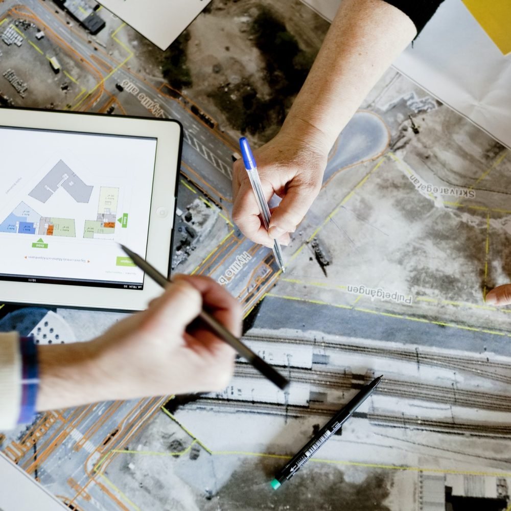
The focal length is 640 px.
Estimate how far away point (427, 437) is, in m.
0.637
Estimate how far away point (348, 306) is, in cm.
65.6
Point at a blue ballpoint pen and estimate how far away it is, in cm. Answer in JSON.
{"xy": [259, 194], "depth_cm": 57.6}
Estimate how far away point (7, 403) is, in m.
0.449
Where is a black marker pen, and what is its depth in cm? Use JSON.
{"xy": [323, 434], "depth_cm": 62.7}
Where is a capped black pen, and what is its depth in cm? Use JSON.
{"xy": [215, 326], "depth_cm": 45.3}
